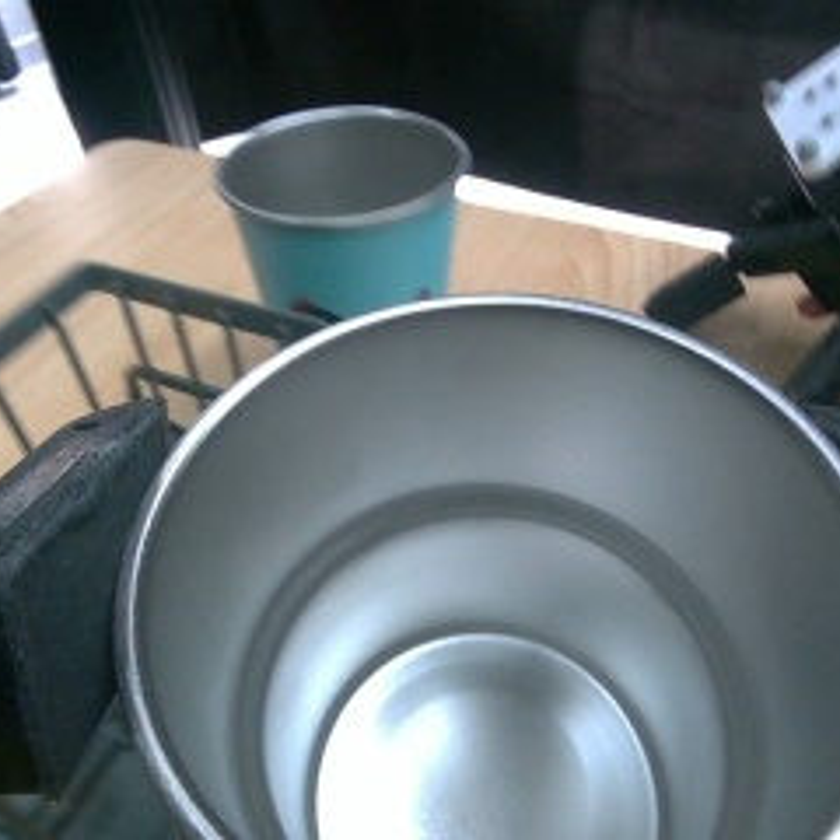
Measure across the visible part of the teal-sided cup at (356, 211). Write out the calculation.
Real size ≈ 6.8 cm
Edge pixels: (236, 211), (453, 211)
Size in pixels = 453 - 236 = 217 px
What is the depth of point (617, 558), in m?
0.102
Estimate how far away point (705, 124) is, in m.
1.067
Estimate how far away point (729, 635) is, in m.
0.092
